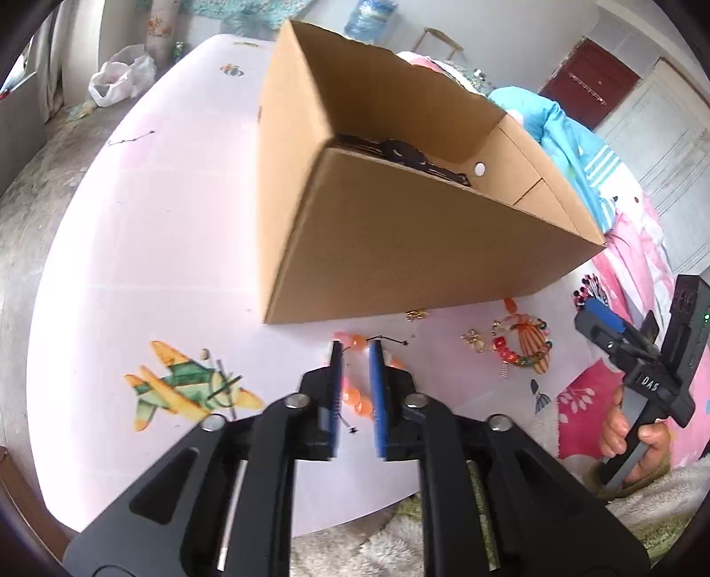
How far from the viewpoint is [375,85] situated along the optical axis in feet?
0.76

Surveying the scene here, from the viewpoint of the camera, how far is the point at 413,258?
0.385 ft

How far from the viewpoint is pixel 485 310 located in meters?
0.23

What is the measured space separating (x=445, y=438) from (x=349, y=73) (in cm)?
29.2

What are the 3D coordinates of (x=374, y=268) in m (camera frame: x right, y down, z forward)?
(0.007, -0.006, 0.117)

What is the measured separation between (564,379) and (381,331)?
0.25 metres

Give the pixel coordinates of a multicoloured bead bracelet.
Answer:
(524, 347)

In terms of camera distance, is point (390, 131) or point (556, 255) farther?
point (390, 131)

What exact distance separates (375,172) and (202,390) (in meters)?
0.12

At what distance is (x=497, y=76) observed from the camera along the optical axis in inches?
70.22

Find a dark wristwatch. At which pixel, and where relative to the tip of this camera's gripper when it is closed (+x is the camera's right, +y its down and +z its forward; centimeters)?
(409, 156), offset (5.7, -17.3, 14.1)

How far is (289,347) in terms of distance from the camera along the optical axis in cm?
14.3

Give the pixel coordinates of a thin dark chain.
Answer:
(130, 140)

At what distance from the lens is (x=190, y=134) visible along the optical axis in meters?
0.18

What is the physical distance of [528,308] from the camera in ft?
0.85

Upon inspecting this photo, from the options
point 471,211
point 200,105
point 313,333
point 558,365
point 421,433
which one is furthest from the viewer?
point 558,365

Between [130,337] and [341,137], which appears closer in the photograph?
[130,337]

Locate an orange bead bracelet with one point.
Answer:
(356,400)

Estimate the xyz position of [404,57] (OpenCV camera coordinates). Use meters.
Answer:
(0.154, -0.749, 0.669)

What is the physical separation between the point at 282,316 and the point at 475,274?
11.5cm

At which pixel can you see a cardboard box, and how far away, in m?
(400, 249), 0.107 m

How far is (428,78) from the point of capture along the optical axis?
0.762ft
